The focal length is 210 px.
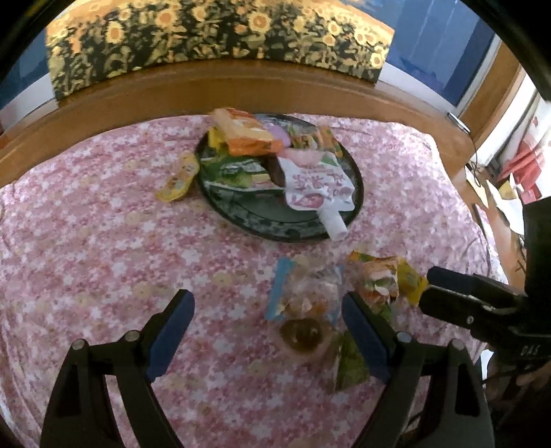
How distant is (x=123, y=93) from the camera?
0.150m

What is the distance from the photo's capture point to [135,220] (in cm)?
15.7

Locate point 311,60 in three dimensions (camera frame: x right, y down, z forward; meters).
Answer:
(0.064, -0.243, 0.215)

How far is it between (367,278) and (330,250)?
4.1 centimetres

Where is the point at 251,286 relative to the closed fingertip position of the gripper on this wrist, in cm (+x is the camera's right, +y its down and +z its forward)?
(-1.1, 0.3, 2.0)

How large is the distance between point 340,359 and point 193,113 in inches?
10.85

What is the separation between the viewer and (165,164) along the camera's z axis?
0.186m

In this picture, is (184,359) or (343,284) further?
(343,284)

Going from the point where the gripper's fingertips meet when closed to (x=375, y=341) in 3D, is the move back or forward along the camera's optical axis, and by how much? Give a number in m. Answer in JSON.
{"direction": "back", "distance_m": 0.062}

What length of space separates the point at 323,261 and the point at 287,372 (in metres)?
0.092

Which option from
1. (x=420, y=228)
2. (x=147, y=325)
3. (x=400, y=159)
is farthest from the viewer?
(x=400, y=159)

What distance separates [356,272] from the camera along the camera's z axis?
0.153m

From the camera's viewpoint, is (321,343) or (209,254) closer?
(321,343)

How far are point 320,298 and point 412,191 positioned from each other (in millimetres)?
238

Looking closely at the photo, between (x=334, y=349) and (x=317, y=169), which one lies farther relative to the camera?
(x=317, y=169)

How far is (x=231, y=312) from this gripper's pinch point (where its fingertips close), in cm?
3.2

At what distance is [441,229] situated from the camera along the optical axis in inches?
8.69

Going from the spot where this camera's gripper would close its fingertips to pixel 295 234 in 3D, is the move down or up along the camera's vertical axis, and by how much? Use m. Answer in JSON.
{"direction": "up", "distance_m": 0.035}

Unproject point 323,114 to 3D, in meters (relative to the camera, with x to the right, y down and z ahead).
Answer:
(0.082, -0.171, 0.257)

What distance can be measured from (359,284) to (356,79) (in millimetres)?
309

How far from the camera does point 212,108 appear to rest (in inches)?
8.24

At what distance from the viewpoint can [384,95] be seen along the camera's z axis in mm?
247

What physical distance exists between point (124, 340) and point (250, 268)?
0.348 ft

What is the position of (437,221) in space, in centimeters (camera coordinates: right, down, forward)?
(24.6, -2.0, 22.8)

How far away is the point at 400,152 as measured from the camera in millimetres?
288

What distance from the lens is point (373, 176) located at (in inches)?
9.46

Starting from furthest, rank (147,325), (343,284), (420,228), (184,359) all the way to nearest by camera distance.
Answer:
1. (420,228)
2. (343,284)
3. (184,359)
4. (147,325)
